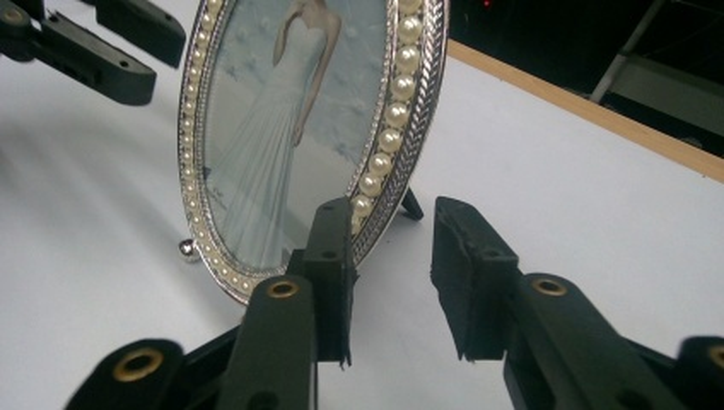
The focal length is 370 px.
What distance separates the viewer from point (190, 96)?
17.6cm

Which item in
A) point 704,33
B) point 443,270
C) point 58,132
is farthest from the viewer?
point 704,33

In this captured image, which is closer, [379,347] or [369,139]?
[369,139]

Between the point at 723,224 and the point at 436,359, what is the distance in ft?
0.885

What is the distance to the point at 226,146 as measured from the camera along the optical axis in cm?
17.1

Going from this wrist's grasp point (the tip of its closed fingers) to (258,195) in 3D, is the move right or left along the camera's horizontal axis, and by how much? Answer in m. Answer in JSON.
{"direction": "left", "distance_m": 0.052}

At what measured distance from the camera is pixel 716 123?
1416 mm

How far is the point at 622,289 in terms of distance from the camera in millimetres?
223

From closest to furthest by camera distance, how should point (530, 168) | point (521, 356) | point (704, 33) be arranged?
point (521, 356) < point (530, 168) < point (704, 33)

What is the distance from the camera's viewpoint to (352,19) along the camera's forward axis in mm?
119

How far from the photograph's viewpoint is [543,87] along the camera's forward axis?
17.38 inches

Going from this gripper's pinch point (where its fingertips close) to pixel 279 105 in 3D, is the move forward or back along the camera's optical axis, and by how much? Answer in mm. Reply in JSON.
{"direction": "forward", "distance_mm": 30}

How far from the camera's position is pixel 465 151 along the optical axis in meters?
0.298

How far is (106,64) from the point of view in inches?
5.79

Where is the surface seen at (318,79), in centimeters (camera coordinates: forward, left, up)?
(12.7, 1.5, 4.3)

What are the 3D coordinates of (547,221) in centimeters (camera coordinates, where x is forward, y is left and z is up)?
(25.5, -12.8, -1.1)

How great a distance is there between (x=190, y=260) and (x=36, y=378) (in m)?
0.073

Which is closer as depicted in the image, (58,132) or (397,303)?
(397,303)

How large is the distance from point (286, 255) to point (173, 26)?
13.1cm

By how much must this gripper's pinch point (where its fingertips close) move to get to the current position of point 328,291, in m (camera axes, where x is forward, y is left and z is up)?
(-0.043, 0.015, -0.010)

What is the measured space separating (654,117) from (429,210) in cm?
172.4

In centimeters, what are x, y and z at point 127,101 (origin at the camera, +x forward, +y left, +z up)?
(15.6, 9.9, 4.4)

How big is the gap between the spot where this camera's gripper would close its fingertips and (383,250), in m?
0.106

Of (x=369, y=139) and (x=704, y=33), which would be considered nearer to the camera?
(x=369, y=139)

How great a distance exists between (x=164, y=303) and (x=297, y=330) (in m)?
0.150

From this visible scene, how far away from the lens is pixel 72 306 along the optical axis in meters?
0.169

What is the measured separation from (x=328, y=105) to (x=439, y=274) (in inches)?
2.60
